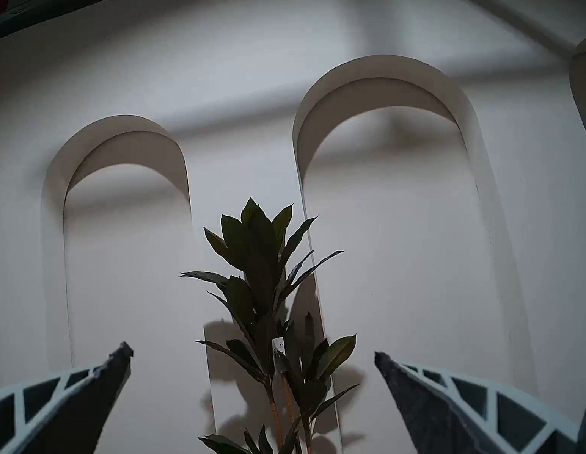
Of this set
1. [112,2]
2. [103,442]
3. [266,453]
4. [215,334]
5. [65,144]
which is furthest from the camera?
[112,2]

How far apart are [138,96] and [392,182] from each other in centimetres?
128.8

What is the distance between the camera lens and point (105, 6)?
1.911 m

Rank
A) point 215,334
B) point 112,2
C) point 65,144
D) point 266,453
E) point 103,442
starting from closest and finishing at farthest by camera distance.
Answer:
point 266,453 → point 215,334 → point 103,442 → point 65,144 → point 112,2

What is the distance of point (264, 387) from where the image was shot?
1.309 m

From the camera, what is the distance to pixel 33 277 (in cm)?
159.2

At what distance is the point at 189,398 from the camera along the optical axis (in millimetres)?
1595

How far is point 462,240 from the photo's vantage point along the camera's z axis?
1.660m

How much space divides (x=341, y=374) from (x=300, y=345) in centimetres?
33.3

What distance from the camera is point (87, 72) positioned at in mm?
1818

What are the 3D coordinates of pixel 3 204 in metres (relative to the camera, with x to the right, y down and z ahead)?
(-1.477, -0.137, 1.680)

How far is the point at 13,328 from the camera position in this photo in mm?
1544

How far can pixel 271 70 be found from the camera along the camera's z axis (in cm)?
171.8

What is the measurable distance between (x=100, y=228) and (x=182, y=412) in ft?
3.343

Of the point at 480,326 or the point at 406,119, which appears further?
the point at 406,119

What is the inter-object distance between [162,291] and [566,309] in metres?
1.751

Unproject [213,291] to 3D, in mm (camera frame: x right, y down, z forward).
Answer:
(-338, 272, 1546)

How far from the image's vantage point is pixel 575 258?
4.647ft

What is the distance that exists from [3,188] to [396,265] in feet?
6.554

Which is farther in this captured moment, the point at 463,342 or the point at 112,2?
the point at 112,2

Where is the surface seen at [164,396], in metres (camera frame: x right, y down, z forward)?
(-0.601, 0.794, 1.606)

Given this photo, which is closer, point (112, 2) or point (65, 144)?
point (65, 144)

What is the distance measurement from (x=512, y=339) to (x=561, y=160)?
78.4 centimetres
